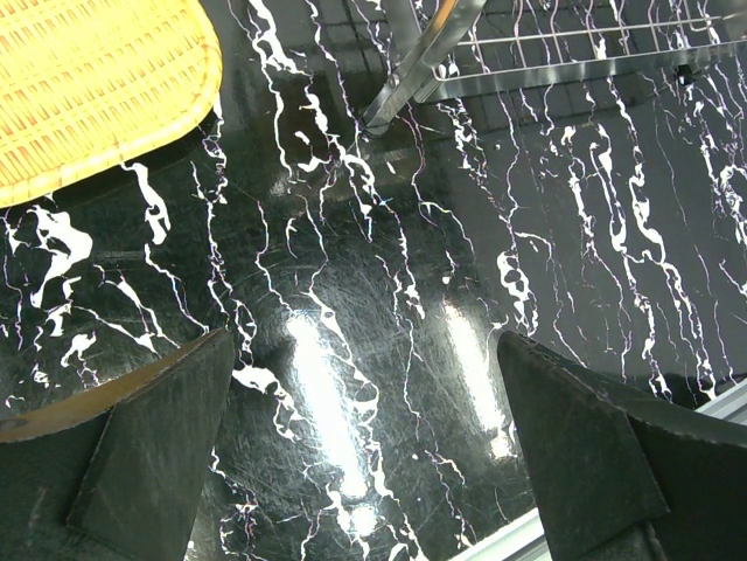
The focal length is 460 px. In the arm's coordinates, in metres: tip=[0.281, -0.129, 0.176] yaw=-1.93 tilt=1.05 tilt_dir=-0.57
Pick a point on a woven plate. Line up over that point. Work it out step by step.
Woven plate: pixel (107, 81)
Spot straight below the gripper: (283, 346)
Offset right in the image ≈ -0.115 m
Offset up in the image ≈ 0.156 m
Image right, in the arm's axes = (cos(yaw), sin(yaw)) = (cos(-1.93), sin(-1.93)) = (-0.352, -0.936)
Image up, in the arm's axes = (-sin(yaw), cos(yaw)) = (0.936, -0.352)
Move = offset right × image right + offset up × image up = -0.115 × (-0.352, -0.936) + 0.156 × (0.936, -0.352) = (0.186, 0.053) m
New position = tip + move = (0.281, -0.129) + (0.186, 0.053) = (0.467, -0.076) m
Length of the move = √(0.186² + 0.053²) = 0.193 m
Already lined up (within 0.02 m)? 0.193 ≥ 0.02, so no
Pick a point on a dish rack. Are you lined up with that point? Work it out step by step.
Dish rack: pixel (504, 43)
Spot straight below the gripper: (283, 346)
Offset right in the image ≈ 0.181 m
Offset up in the image ≈ 0.267 m
Image right, in the arm's axes = (cos(yaw), sin(yaw)) = (cos(-1.93), sin(-1.93)) = (-0.352, -0.936)
Image up, in the arm's axes = (-sin(yaw), cos(yaw)) = (0.936, -0.352)
Move = offset right × image right + offset up × image up = 0.181 × (-0.352, -0.936) + 0.267 × (0.936, -0.352) = (0.186, -0.263) m
New position = tip + move = (0.281, -0.129) + (0.186, -0.263) = (0.467, -0.392) m
Length of the move = √(0.186² + (-0.263)²) = 0.322 m
Lined up (within 0.02 m)? 0.322 ≥ 0.02, so no
